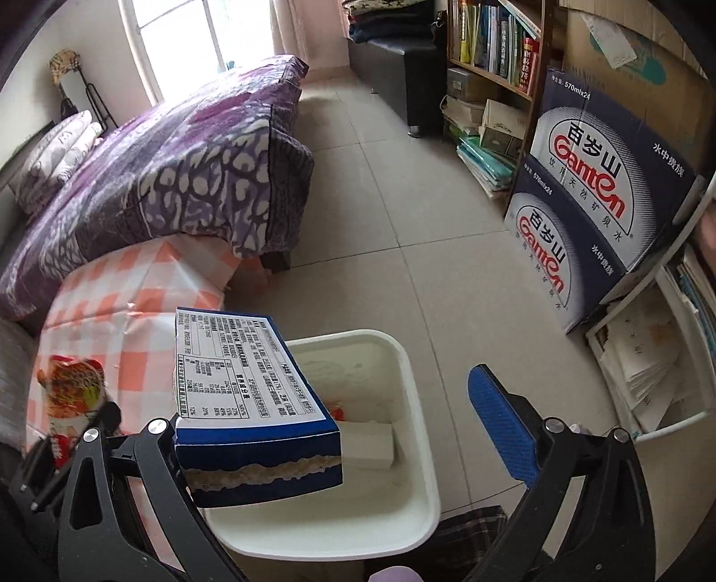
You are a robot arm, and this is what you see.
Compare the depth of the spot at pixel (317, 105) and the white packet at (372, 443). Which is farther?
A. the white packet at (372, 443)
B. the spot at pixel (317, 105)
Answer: B. the spot at pixel (317, 105)
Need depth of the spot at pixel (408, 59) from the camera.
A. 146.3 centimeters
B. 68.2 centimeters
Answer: B. 68.2 centimeters
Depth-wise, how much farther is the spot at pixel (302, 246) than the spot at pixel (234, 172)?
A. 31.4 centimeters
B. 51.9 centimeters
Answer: A. 31.4 centimeters
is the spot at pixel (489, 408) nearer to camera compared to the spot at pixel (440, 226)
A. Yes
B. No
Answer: A. Yes
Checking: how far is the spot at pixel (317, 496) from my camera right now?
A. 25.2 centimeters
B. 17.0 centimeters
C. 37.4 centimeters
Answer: C. 37.4 centimeters
